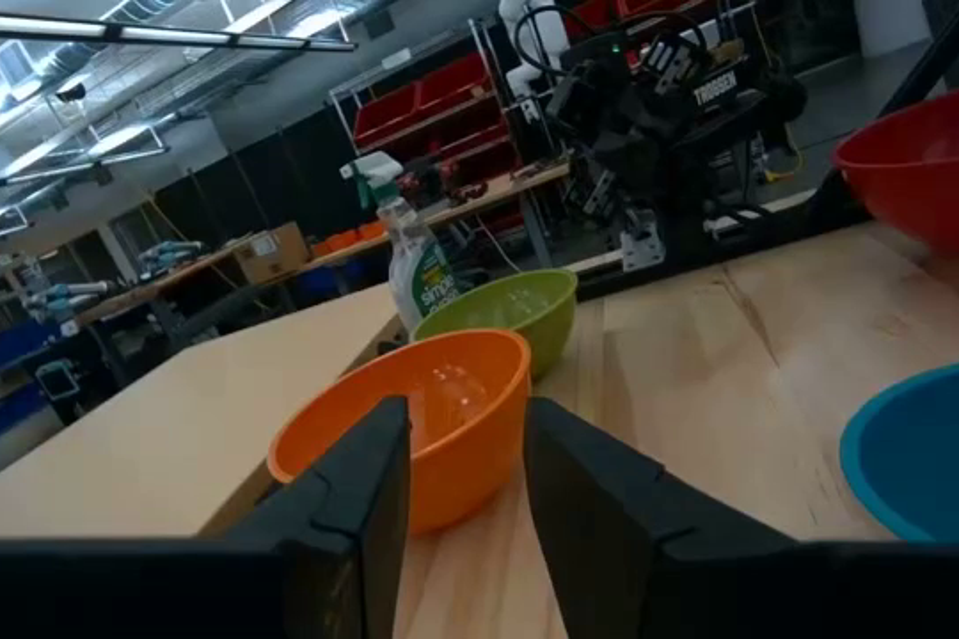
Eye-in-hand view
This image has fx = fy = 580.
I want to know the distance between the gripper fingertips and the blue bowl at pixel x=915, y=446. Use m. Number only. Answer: 0.284
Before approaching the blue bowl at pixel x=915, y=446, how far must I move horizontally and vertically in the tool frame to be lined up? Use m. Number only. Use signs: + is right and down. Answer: [0.225, 0.094]
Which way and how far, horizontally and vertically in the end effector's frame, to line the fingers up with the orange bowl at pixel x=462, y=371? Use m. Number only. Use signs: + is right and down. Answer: [0.019, 0.164]
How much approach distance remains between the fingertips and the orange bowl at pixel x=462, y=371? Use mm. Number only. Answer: 384
